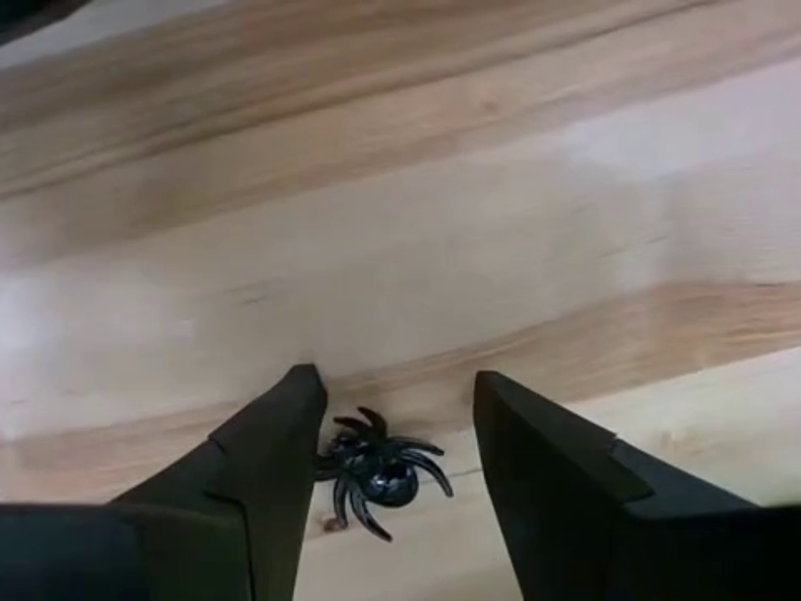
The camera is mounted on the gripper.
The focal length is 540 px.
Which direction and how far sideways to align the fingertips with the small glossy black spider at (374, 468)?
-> 6 millimeters to the left
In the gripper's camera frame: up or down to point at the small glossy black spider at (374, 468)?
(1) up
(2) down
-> (2) down
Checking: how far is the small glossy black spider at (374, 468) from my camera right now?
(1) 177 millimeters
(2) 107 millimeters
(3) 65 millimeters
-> (2) 107 millimeters
